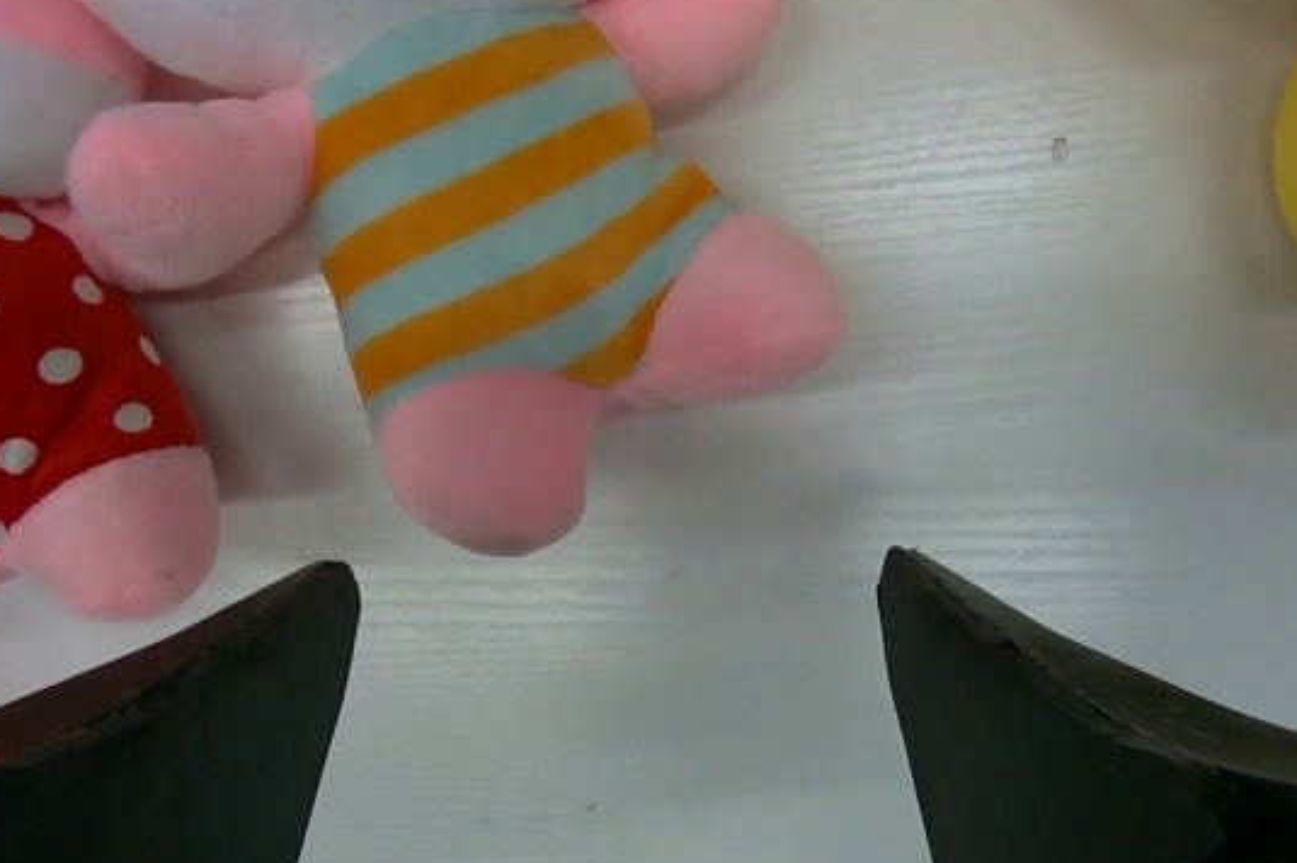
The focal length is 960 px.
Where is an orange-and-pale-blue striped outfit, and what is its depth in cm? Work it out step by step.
Position in the image: (507, 224)
Edge pixels: (313, 227), (708, 178)
Size in the image = sqrt((708 - 313)^2 + (227 - 178)^2) = 398 px
Actual size ≈ 7.4 cm
Depth = focal length * actual size / size in the image = 960 * 7.4 / 398 = 17.8 cm
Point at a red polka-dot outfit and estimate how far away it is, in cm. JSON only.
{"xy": [18, 376], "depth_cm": 19.0}
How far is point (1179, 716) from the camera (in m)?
0.084
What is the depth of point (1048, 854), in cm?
8.8
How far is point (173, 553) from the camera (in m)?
0.196
